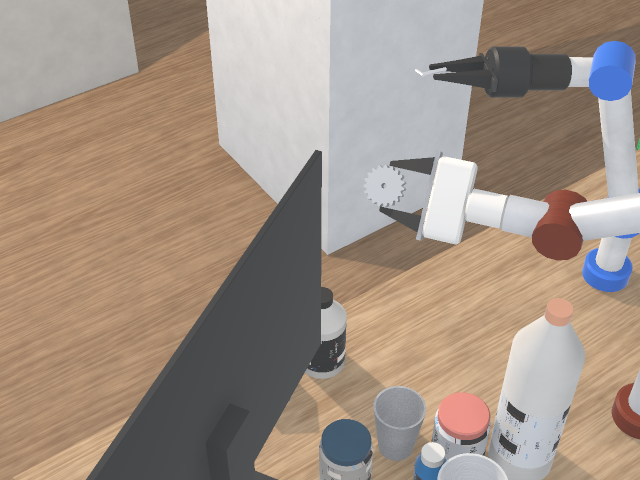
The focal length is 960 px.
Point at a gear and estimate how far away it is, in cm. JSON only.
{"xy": [378, 189], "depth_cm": 125.3}
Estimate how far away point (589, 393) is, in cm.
140.6
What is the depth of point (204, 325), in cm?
92.1
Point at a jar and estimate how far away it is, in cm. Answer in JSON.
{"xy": [345, 451], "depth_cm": 120.9}
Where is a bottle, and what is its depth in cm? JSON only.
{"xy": [429, 462], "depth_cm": 121.8}
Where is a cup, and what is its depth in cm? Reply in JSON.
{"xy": [398, 413], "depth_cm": 133.1}
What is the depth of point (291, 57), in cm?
230.2
